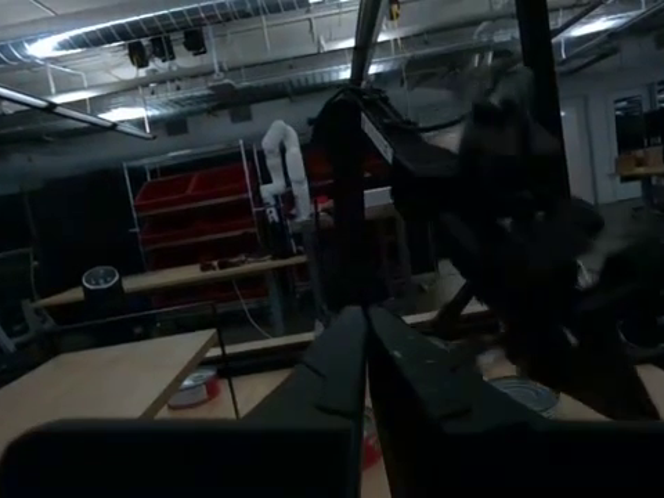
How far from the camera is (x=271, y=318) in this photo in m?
3.55

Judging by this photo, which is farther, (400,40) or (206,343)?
(400,40)

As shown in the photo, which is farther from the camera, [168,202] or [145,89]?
[145,89]

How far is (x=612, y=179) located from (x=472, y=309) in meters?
4.45

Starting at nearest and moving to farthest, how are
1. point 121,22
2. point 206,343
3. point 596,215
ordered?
point 596,215 → point 206,343 → point 121,22

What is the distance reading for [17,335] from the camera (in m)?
3.18

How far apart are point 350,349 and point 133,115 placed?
4851 millimetres

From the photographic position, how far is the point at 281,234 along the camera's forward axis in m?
3.10

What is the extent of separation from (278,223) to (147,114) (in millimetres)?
2248

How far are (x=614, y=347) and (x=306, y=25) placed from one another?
163.62 inches

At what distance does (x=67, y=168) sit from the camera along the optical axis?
4295mm

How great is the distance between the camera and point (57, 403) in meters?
0.37

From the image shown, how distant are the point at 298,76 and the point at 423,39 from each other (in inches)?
48.67

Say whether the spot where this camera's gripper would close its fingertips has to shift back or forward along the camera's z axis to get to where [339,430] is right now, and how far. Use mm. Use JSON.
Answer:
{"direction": "back", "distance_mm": 74}

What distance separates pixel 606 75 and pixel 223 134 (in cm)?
379.4

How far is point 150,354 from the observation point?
0.46 meters

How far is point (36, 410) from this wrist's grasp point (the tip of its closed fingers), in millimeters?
375

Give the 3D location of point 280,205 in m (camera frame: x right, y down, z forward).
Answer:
(-0.343, -0.286, 2.965)

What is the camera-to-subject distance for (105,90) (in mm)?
3944

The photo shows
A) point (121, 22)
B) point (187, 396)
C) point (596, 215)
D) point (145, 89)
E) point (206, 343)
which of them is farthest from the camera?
point (145, 89)

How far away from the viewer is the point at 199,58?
12.860ft

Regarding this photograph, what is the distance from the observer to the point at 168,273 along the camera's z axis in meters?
3.56

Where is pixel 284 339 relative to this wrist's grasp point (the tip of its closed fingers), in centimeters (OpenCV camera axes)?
(-10.3, 15.7, 76.5)

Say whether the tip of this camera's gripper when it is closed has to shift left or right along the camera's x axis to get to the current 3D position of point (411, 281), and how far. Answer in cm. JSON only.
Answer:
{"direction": "right", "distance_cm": 63.2}

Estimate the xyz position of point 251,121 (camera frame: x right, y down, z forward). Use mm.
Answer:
(-792, -1249, 4386)

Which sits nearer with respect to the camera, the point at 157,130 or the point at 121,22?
the point at 121,22

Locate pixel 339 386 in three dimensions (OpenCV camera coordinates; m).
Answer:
(0.001, 0.021, 0.067)
